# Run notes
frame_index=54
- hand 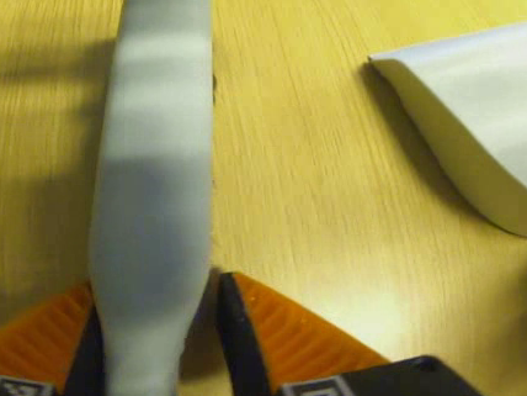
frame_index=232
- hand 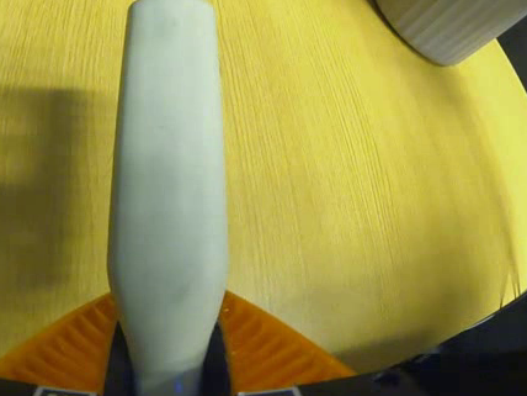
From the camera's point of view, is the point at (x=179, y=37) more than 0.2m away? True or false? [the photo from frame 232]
false
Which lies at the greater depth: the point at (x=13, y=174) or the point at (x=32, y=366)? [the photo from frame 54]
the point at (x=13, y=174)
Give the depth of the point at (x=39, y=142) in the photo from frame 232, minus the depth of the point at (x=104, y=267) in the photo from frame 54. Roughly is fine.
0.13m
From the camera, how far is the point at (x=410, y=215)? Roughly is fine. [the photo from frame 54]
0.18m
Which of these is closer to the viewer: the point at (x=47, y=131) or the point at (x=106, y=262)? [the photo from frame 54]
the point at (x=106, y=262)
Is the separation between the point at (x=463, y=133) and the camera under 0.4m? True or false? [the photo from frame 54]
true
